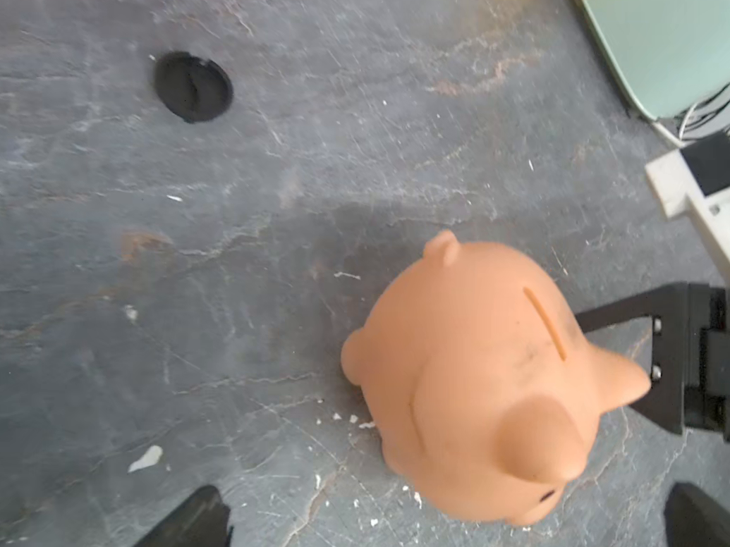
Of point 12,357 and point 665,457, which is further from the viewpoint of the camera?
point 665,457

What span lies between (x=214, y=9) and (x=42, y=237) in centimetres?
14.9

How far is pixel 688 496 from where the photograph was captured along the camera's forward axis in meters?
0.081

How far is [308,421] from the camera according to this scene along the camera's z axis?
0.240 metres

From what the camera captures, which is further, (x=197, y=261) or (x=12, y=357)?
(x=197, y=261)

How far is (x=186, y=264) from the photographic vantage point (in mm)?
233

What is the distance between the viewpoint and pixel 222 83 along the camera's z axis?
0.260m

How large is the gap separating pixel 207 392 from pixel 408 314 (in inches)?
3.91

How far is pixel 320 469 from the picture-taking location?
0.237 meters

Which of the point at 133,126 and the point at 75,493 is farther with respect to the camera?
the point at 133,126

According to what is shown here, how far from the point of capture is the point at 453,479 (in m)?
0.172

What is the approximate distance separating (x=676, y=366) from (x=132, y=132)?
27.5 cm

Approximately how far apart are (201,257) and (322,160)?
0.288 ft

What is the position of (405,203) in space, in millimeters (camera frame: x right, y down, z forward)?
(28, -43, 305)

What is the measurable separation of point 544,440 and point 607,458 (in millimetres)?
229

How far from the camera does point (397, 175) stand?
0.307m

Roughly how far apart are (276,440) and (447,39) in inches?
12.13

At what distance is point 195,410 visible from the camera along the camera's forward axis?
0.721ft

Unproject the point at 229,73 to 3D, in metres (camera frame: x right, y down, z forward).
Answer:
(-0.073, -0.105, 0.270)

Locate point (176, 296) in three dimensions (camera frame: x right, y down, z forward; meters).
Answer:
(-0.080, 0.008, 0.228)

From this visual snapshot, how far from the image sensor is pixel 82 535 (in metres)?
0.194

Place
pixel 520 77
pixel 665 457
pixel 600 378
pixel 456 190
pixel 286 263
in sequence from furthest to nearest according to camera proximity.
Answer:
pixel 520 77, pixel 665 457, pixel 456 190, pixel 286 263, pixel 600 378

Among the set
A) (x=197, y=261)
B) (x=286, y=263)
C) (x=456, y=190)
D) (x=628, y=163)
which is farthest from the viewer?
(x=628, y=163)
